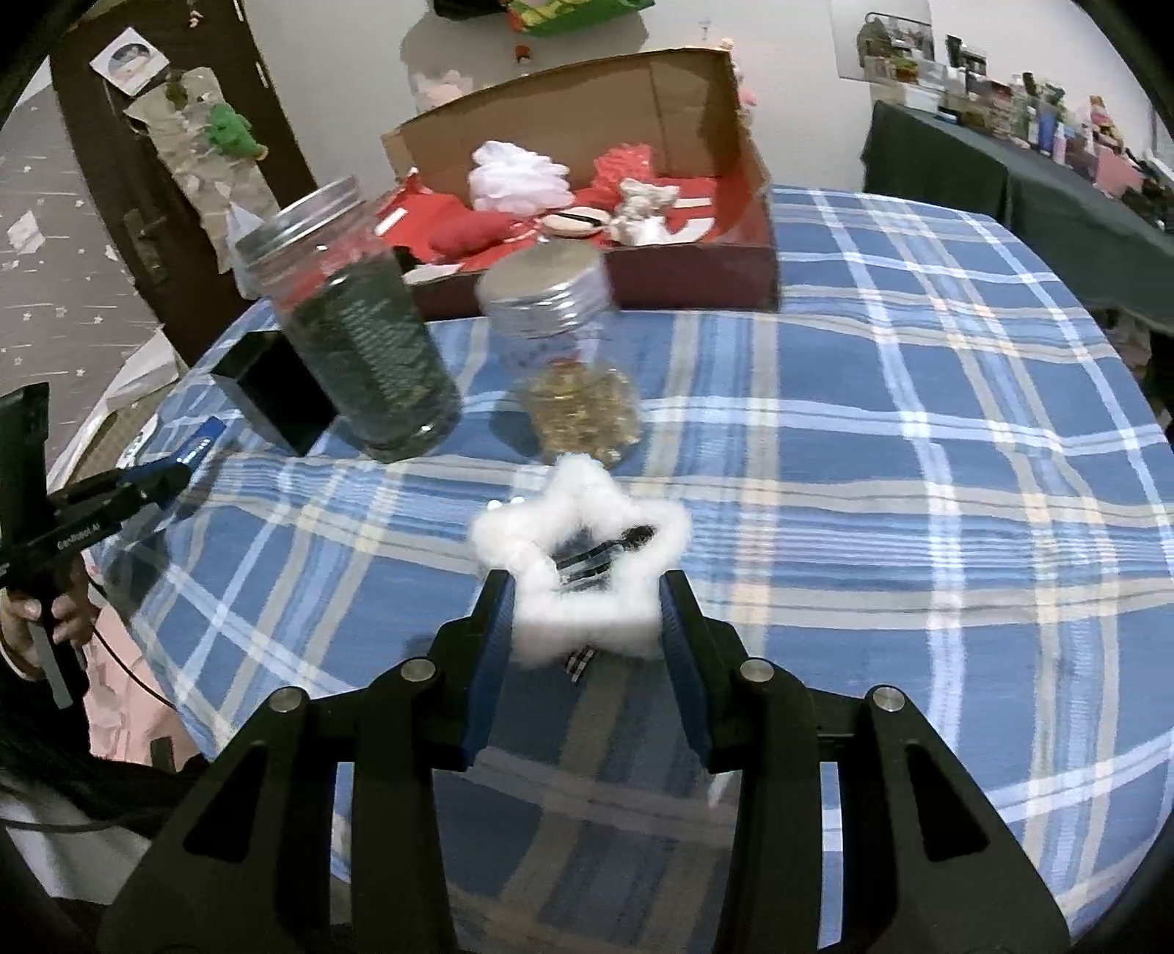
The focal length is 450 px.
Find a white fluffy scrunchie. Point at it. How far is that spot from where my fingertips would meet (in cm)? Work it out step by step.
Where the fingertips would meet: at (587, 592), depth ≈ 12.9 cm
White fluffy scrunchie: at (515, 538), depth ≈ 12.5 cm
Ahead = object depth - fingertip depth = 12.5 - 12.9 = -0.4 cm
Right of the fingertips ≈ -2.0 cm
Down from the fingertips ≈ -1.7 cm
Straight-line distance = sqrt(ahead^2 + right^2 + down^2) = sqrt((-0.4)^2 + (-2.0)^2 + (-1.7)^2) = 2.7 cm
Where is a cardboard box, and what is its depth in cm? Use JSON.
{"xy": [674, 100], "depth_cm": 31.1}
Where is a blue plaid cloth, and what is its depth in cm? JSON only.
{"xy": [923, 475], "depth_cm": 12.7}
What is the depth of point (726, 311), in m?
0.21
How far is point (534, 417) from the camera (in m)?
0.16
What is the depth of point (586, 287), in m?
0.12
